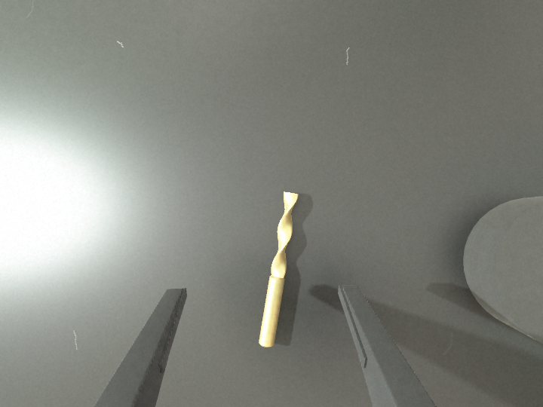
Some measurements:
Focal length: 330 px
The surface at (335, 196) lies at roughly 17.1cm from the camera.
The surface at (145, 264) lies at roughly 18.2cm from the camera.
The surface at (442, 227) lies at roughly 16.4cm from the camera.
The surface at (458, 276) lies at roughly 16.3cm from the camera.
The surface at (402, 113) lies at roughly 16.9cm from the camera.
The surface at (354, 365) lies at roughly 16.7cm from the camera.
